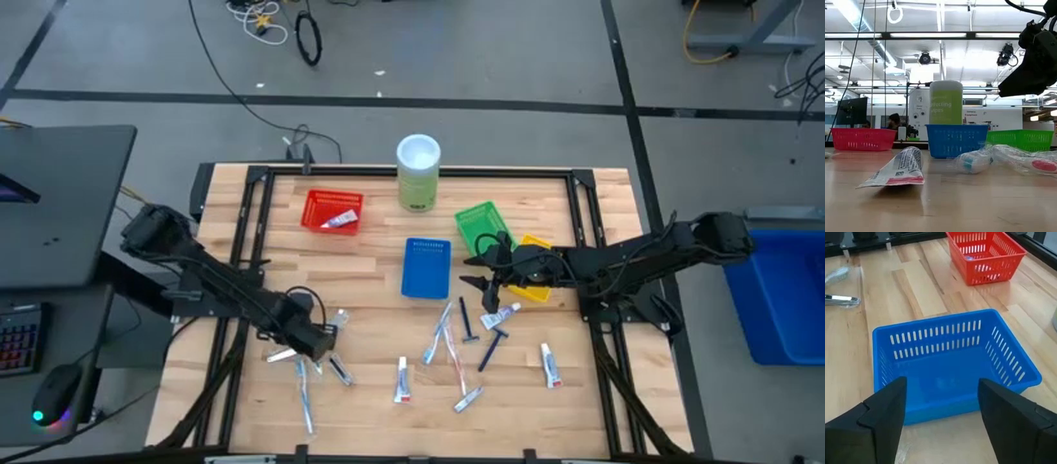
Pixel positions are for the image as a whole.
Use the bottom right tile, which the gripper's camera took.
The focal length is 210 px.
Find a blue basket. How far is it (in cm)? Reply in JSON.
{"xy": [947, 363], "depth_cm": 27.6}
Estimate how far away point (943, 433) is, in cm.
21.8
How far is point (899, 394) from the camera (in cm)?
8.6
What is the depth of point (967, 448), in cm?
20.6
